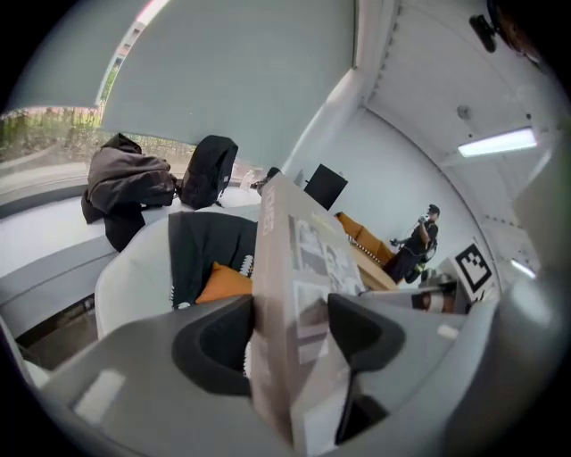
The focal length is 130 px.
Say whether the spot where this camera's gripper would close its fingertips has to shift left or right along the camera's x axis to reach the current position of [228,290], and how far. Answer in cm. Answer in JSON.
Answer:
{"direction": "left", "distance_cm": 24.8}

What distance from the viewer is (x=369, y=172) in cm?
226.5

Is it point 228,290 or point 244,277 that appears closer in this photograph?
point 228,290

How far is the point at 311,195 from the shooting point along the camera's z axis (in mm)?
1616

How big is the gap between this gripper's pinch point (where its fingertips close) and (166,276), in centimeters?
52.8

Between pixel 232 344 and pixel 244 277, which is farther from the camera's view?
pixel 244 277

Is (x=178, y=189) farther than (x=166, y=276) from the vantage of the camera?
Yes

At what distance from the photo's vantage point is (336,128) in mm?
1773

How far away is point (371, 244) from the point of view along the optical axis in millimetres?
2386

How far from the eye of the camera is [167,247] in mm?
383

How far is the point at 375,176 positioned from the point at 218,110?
2703mm

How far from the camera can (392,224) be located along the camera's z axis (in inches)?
92.16

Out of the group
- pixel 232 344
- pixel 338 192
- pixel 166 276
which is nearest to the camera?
pixel 232 344

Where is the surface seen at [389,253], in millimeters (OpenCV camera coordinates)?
(2007, 494, 2294)

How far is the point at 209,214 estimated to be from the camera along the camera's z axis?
1.713 feet

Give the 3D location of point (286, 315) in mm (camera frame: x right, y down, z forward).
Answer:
(-1, 52, 72)

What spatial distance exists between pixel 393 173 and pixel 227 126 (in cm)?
285.4

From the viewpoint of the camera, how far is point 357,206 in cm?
247.0

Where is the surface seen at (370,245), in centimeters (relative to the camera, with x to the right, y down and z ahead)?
(160.6, 34.6, 238.4)

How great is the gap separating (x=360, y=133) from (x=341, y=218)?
1749 mm

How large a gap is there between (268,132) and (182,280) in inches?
47.25

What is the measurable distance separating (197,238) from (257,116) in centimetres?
89.1

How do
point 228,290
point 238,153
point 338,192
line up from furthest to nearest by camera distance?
point 338,192 → point 238,153 → point 228,290

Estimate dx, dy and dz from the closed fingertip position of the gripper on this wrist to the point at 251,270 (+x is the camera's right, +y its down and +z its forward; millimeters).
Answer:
(-200, 169, 561)

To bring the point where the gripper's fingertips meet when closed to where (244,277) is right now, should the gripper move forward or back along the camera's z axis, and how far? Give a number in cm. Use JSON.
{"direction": "forward", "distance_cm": 47.0}

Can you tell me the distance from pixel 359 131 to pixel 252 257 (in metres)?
2.973

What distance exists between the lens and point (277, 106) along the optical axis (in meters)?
0.844
